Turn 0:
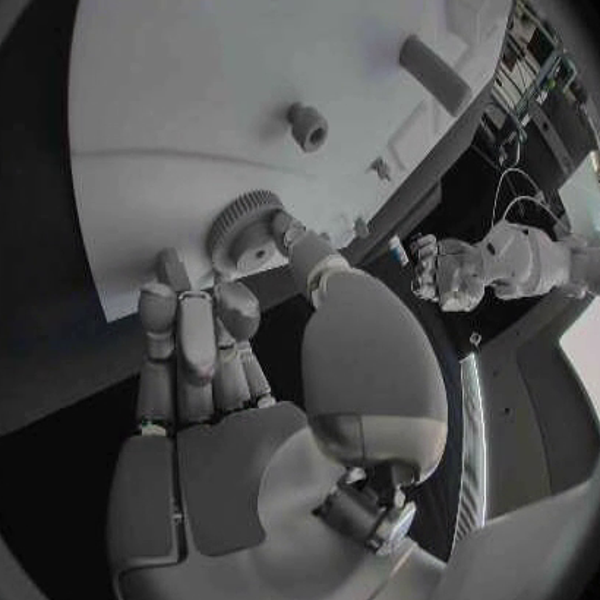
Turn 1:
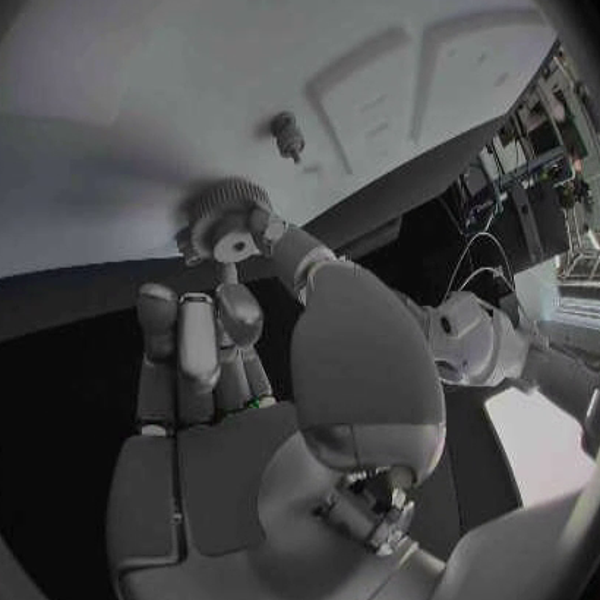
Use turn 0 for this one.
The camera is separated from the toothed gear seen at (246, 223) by 10.9 centimetres.
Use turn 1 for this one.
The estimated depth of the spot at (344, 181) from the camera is 18.2 centimetres.
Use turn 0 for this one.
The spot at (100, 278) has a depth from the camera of 7.0 centimetres.
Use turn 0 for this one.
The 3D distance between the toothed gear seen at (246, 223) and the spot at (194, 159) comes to 4.7 centimetres.
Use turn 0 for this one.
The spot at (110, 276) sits 7.4 centimetres from the camera.
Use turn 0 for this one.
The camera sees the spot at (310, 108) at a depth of 5.9 centimetres.
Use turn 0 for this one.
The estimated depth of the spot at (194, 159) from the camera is 6.5 centimetres.
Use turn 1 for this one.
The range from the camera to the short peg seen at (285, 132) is 8.0 centimetres.
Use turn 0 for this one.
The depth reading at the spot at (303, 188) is 13.6 centimetres.
